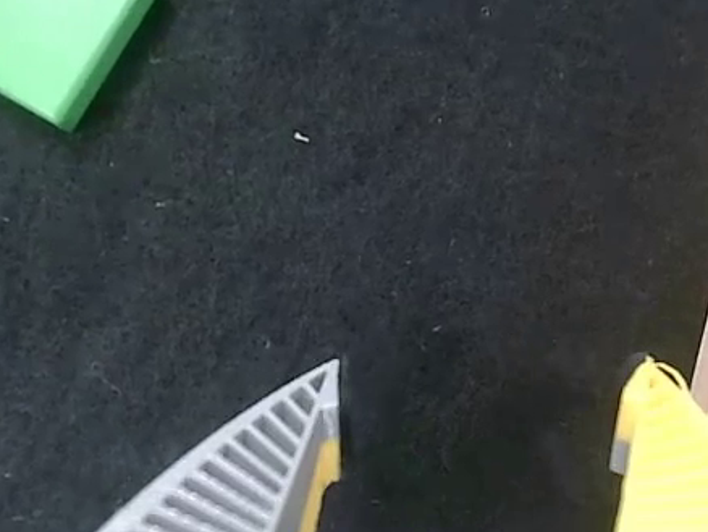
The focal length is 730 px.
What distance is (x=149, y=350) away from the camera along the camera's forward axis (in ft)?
0.489

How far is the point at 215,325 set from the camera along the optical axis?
15.0 cm

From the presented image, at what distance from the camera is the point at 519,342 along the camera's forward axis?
0.153m

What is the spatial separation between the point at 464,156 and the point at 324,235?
1.35 inches

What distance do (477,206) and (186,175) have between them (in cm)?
6.1

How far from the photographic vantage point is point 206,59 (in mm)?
155

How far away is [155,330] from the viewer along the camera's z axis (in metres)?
0.149

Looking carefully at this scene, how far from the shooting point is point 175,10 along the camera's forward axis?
15.5 cm

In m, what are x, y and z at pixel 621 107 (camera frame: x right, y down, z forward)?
(0.058, -0.034, 0.158)

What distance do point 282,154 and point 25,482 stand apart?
8.2cm

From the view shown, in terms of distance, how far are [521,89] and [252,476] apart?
3.96 inches

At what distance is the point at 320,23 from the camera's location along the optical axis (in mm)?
156

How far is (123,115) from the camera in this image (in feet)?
0.502

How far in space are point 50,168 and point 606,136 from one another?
0.380ft

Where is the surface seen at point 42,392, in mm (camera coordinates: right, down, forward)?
(-61, 25, 148)

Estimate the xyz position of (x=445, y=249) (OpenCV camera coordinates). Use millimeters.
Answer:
(19, -3, 153)

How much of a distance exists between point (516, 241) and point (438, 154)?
0.081 ft

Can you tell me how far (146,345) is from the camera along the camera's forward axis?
14.9 cm
